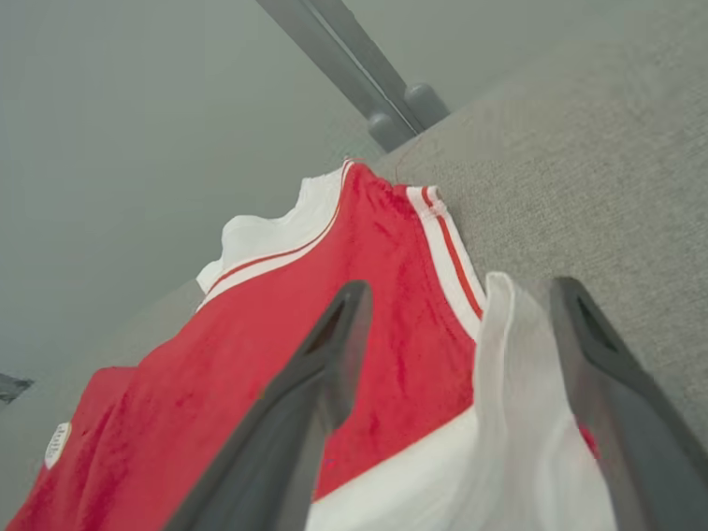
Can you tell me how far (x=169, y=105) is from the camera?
59.9 centimetres

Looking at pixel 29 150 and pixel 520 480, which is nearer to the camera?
pixel 520 480

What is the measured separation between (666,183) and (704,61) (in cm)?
7.1

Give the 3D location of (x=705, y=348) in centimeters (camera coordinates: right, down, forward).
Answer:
(10.6, 2.6, 12.2)

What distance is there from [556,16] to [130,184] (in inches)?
23.77

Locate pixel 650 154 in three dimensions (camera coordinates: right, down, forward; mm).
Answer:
(120, -45, 168)

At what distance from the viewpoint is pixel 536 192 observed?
0.197 meters

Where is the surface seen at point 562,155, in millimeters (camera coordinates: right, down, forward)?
(97, -51, 200)

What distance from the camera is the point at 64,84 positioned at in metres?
0.581

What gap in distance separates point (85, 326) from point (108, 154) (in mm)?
411

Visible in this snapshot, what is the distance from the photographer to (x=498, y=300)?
173mm

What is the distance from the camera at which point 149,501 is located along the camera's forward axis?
10.06 inches

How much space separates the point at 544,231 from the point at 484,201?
0.041m

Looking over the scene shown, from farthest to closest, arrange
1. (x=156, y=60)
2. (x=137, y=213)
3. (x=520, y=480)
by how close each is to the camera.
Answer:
(x=137, y=213) → (x=156, y=60) → (x=520, y=480)

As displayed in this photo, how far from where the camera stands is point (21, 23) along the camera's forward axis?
1.738ft

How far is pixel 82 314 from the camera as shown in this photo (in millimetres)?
902

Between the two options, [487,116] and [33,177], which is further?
[33,177]

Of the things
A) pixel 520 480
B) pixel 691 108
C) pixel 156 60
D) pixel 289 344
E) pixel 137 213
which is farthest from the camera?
pixel 137 213

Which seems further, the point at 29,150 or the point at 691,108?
the point at 29,150

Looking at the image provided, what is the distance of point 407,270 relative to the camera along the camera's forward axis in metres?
0.216

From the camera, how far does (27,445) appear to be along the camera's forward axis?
0.436 meters

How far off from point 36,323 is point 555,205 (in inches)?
38.97

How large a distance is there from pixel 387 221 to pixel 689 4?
18.9cm
